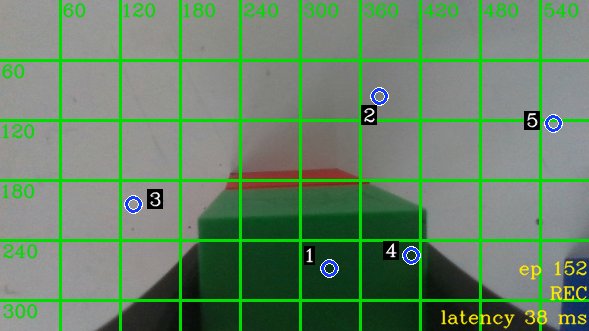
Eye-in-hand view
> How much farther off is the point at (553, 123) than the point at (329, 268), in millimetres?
About 112 mm.
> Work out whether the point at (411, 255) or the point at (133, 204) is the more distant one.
The point at (133, 204).
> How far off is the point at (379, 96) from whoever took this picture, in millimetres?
About 199 mm.
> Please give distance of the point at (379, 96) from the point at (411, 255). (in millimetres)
About 113 mm.
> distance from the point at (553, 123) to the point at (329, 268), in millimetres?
About 170 mm.
